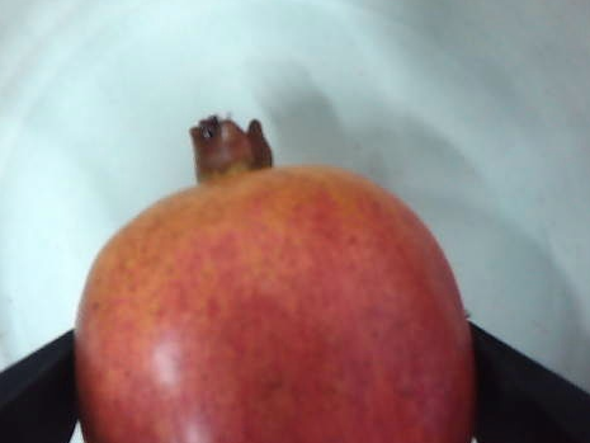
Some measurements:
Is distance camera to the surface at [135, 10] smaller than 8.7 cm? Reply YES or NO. NO.
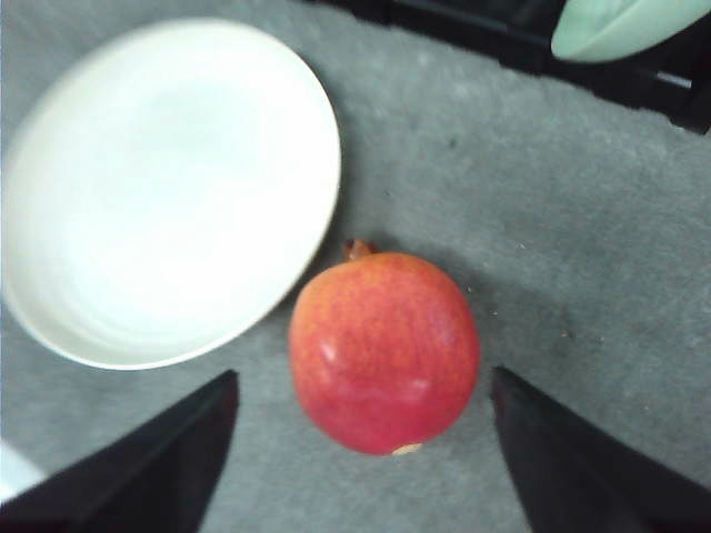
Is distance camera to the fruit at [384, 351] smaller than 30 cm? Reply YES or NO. YES.
